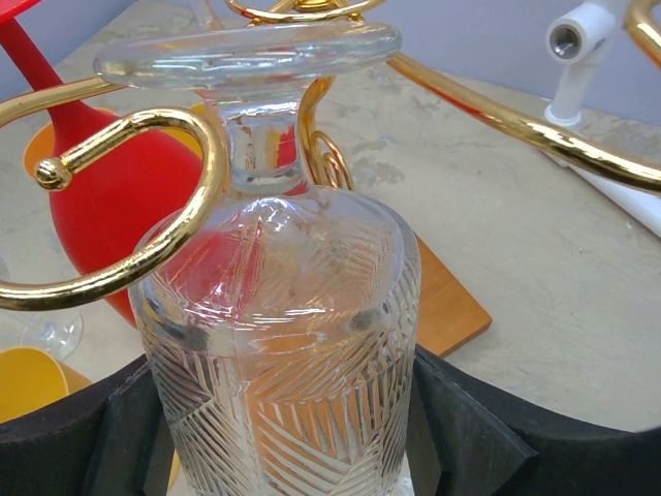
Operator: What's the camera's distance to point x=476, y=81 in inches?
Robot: Somewhere near 22.6 inches.
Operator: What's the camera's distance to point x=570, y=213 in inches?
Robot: Somewhere near 18.1 inches.
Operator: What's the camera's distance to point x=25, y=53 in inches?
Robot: Somewhere near 5.2 inches.
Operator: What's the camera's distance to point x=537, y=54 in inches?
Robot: Somewhere near 20.3 inches.
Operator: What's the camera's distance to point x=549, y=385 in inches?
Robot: Somewhere near 14.7 inches.
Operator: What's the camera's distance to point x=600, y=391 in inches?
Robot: Somewhere near 14.5 inches.
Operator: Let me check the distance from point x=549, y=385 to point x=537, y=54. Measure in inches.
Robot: About 14.2 inches, straight-line.
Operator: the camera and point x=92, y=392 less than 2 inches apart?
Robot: no
